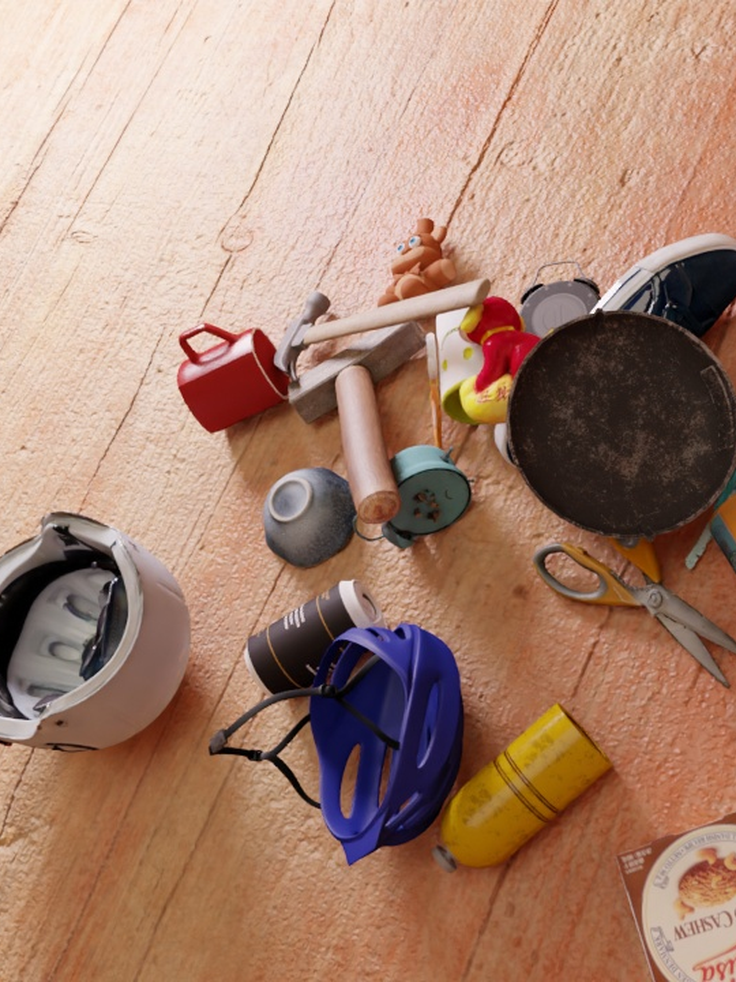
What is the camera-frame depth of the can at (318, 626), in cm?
120.8
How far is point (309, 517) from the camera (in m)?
1.26
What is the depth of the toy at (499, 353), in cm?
115.9
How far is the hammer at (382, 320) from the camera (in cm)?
127.4
